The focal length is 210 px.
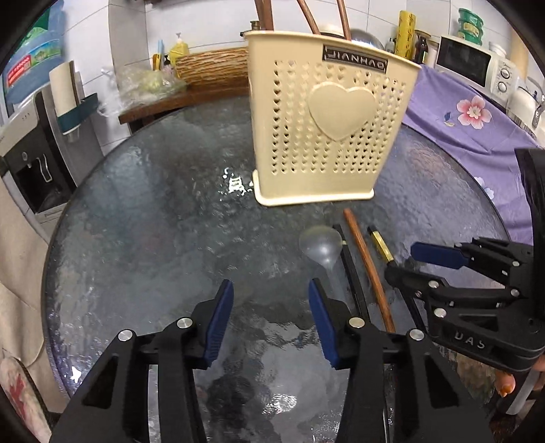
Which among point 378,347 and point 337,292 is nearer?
point 378,347

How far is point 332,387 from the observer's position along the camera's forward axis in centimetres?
10.4

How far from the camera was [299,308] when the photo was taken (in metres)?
0.143

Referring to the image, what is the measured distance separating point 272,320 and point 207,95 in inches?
27.10

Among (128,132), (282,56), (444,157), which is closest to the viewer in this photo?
(282,56)

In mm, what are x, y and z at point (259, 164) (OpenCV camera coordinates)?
(-11, -56, 175)

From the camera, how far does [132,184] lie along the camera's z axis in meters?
0.235

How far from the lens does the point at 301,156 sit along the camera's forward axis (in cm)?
17.1

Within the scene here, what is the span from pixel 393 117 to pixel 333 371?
0.671 feet

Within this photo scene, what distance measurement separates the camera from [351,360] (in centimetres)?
6.3

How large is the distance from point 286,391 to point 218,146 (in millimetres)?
308

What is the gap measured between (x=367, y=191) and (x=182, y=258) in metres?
0.200

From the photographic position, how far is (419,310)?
0.444ft

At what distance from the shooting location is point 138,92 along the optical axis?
514 mm

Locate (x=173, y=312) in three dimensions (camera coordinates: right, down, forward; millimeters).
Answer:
(-74, 62, 136)

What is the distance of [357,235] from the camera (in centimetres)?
17.9

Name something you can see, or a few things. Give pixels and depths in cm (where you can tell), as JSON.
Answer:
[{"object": "cream perforated utensil holder", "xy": [327, 130], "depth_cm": 14.8}, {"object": "round glass table", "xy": [143, 218]}, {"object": "water dispenser", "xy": [31, 112]}, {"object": "gold band", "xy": [380, 244]}, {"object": "clear plastic spoon", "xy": [322, 244]}, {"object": "purple flowered cloth", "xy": [470, 116]}]

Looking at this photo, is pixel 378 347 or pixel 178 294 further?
pixel 178 294
